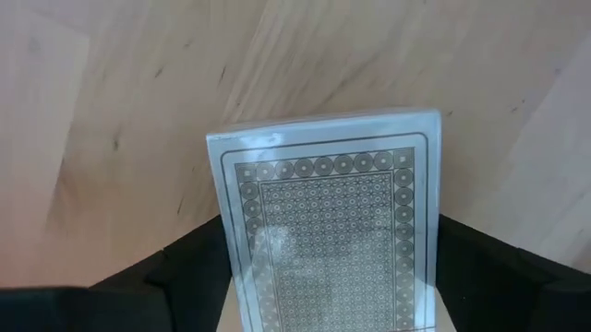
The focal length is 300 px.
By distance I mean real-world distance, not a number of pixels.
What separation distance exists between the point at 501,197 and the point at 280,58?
8.7 centimetres

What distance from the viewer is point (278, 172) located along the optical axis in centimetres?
8.3

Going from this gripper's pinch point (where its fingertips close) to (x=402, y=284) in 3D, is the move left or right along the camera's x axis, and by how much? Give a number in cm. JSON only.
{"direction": "right", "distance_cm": 2.2}

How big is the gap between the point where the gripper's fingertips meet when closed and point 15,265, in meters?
0.121

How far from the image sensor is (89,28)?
8.6 centimetres

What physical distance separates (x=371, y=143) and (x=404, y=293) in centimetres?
4.9

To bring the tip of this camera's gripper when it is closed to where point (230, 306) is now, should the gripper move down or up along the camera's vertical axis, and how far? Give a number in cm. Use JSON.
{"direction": "down", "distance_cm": 3.6}

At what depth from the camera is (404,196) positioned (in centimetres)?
8.4

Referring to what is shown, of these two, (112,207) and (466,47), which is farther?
(112,207)

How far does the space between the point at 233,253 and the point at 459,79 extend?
0.085m

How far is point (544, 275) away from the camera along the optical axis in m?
0.060

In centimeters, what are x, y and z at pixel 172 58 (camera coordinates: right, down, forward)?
(-3.7, -3.3, 8.8)

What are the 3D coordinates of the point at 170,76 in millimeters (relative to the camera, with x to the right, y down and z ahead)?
(-38, -28, 90)

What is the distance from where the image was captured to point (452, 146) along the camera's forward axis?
0.312 feet

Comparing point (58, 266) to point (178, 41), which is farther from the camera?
point (58, 266)

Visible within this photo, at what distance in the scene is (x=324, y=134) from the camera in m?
0.080

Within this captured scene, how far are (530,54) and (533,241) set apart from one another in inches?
2.55

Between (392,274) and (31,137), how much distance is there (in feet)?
0.407

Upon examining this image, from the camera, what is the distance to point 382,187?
8.3cm

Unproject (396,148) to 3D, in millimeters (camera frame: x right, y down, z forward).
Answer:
(27, -6, 80)

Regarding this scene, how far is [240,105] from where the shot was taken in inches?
3.63

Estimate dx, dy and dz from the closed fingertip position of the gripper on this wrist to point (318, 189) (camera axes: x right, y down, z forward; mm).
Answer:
(-4, -13, -25)

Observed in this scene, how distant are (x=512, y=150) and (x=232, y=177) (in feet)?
0.290

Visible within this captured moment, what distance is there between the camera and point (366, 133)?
0.261ft
